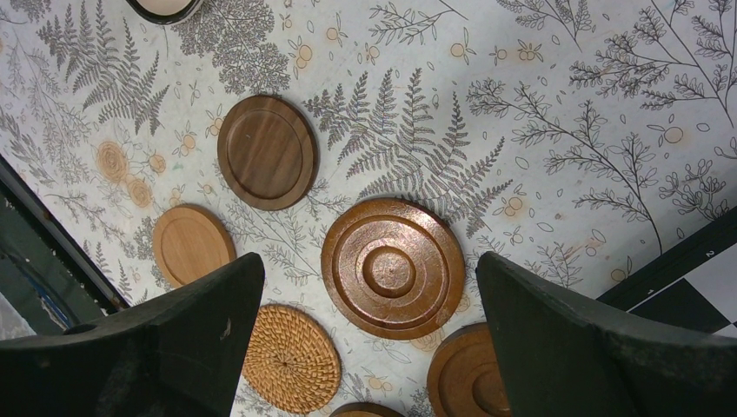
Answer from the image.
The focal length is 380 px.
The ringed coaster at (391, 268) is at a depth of 28.1 centimetres.
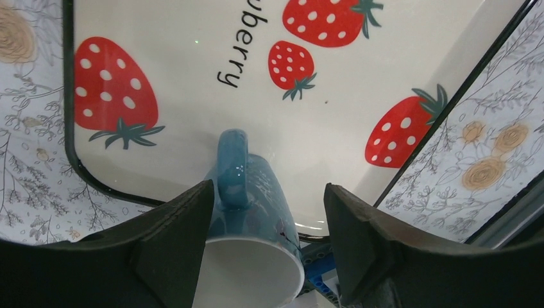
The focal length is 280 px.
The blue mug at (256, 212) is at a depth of 15.6 centimetres.
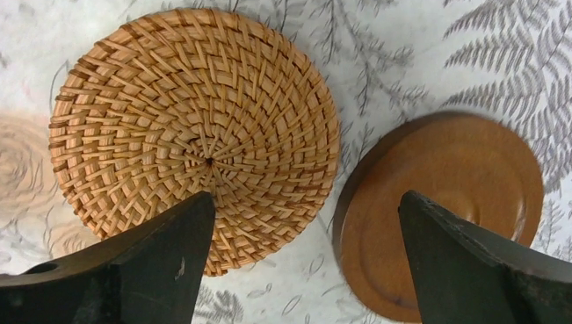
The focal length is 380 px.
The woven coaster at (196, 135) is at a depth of 14.5 centimetres.
